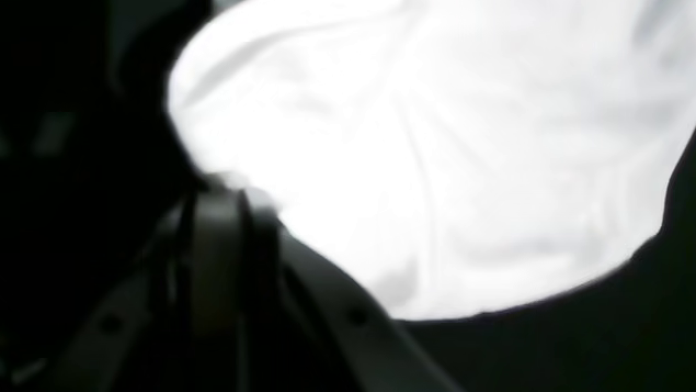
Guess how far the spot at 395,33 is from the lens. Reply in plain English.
The depth of the spot at 395,33 is 0.202 m.
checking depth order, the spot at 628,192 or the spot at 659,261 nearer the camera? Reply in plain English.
Comparing how far the spot at 628,192 and the spot at 659,261 are from the camera, the nearer is the spot at 628,192.
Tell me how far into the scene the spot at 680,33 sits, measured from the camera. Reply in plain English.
The range from the camera to the spot at 680,33 is 0.272 m.
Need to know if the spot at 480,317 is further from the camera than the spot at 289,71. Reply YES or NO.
YES
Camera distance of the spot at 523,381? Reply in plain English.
The spot at 523,381 lies at roughly 0.305 m from the camera.
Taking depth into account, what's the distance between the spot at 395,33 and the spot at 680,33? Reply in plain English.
The estimated distance from the spot at 680,33 to the spot at 395,33 is 0.136 m.
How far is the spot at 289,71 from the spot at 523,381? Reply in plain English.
Taking depth into account, the spot at 289,71 and the spot at 523,381 are 0.205 m apart.
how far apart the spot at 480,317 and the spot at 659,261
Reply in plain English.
The estimated distance from the spot at 659,261 to the spot at 480,317 is 0.117 m.
